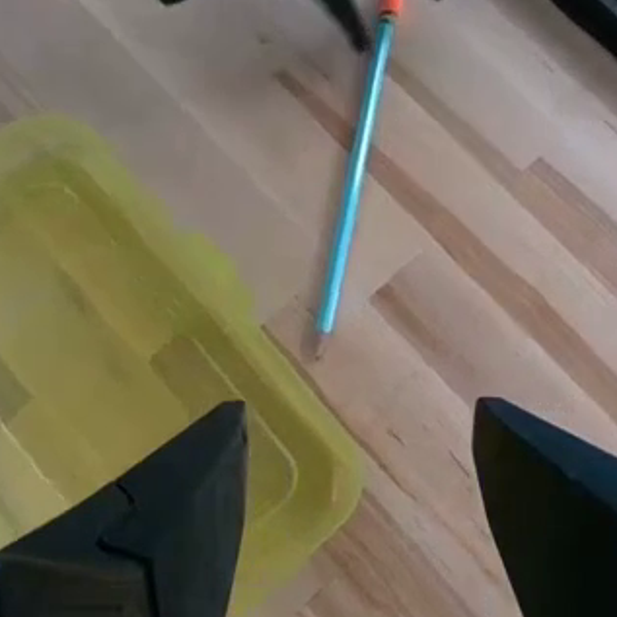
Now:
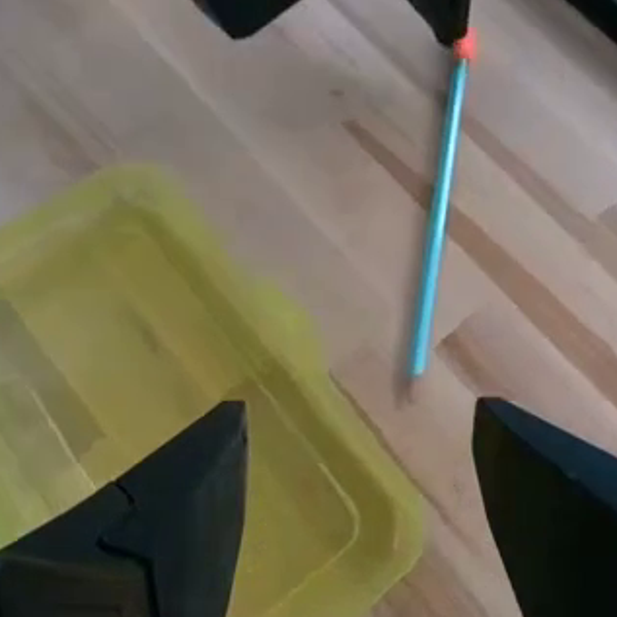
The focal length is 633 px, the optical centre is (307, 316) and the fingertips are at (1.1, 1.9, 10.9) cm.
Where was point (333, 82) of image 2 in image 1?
[262, 29]
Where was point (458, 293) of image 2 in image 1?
[391, 243]
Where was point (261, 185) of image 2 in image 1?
[189, 136]
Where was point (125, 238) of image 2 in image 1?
[45, 192]
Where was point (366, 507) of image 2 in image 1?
[304, 459]
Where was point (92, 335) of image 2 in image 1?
[12, 293]
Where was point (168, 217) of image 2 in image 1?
[92, 169]
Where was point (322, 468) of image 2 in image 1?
[258, 421]
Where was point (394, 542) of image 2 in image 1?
[332, 493]
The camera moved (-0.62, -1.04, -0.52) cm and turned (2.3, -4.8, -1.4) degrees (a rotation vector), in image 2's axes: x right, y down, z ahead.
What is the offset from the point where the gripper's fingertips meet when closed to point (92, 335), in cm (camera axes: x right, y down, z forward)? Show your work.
In image 1: (12, 293)
Lens distortion: small
Corrected for the turn = (12, 293) rotated by (-2.3, 4.8, 1.4) degrees = (75, 312)
Parallax in y = 312 - 335 = -23 px
Pixels from centre = 312 - 316 = -4 px
Depth = (focal length · move down - pixels from centre · move ahead) / parallax = (633 · (-1.04) - (-4) · (-0.52)) / (-23) = (-658.32 - 2.08) / (-23) = -660.4 / (-23) = 28.7 cm
Right of the camera = (x - centre x) · depth / focal length = (92 - 307) · 28.7 / 633 = -9.7 cm
Down from the camera = (y - centre y) · depth / focal length = (335 - 316) · 28.7 / 633 = 0.9 cm
From the fingertips = (right, down, depth) - fingertips = (-9.7, 0.9, 28.7) - (1.1, 1.9, 10.9) = (-10.8, -1.0, 17.8) cm
Between the fingers? no
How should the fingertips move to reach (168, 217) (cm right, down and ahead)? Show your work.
In image 1: (92, 169)
Lens distortion: small
Corrected for the turn = (92, 169) rotated by (-2.3, 4.8, 1.4) degrees = (154, 194)
Parallax in y = 194 - 217 = -23 px
Pixels from centre = 194 - 316 = -122 px
Depth = (focal length · move down - pixels from centre · move ahead) / parallax = (633 · (-1.04) - (-122) · (-0.52)) / (-23) = (-658.32 - 63.44) / (-23) = -721.76 / (-23) = 31.4 cm
Right of the camera = (x - centre x) · depth / focal length = (168 - 307) · 31.4 / 633 = -6.9 cm
Down from the camera = (y - centre y) · depth / focal length = (217 - 316) · 31.4 / 633 = -4.9 cm
From the fingertips = (right, down, depth) - fingertips = (-6.9, -4.9, 31.4) - (1.1, 1.9, 10.9) = (-8.0, -6.8, 20.5) cm
Between the fingers? no
